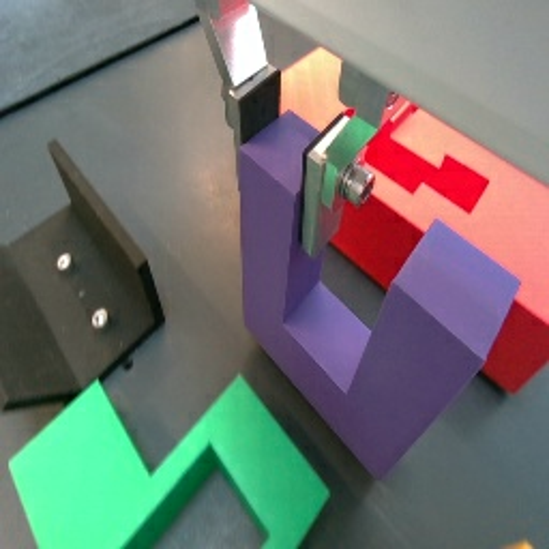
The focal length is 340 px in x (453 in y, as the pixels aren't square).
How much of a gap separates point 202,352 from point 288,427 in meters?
0.06

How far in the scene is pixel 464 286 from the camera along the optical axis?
109 mm

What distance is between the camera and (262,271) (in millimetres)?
171

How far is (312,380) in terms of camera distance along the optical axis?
0.18 m

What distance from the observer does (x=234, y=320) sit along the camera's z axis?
22.5 centimetres

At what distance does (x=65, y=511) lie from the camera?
0.14 metres

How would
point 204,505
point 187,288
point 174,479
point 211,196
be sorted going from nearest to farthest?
point 174,479 → point 204,505 → point 187,288 → point 211,196

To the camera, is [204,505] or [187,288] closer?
[204,505]

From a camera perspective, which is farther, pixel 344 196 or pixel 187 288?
pixel 187 288

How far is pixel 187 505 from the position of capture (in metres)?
0.17

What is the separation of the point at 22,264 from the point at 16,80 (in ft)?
0.63

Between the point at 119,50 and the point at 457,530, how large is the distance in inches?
17.93

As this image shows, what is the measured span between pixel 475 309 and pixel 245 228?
100 mm

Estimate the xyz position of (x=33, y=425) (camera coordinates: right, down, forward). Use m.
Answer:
(-0.135, 0.065, 0.190)

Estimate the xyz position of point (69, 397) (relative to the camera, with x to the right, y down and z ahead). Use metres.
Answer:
(-0.113, 0.053, 0.189)

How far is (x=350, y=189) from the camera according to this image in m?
0.12

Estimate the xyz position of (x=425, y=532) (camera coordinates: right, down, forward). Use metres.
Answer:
(0.080, 0.098, 0.168)

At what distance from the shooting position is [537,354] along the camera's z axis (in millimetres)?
174

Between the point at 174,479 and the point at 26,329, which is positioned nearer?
the point at 174,479

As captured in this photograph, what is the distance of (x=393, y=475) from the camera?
181mm

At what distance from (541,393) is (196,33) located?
44.7cm

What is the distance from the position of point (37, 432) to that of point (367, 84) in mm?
214

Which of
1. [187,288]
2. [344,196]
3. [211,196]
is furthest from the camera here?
[211,196]
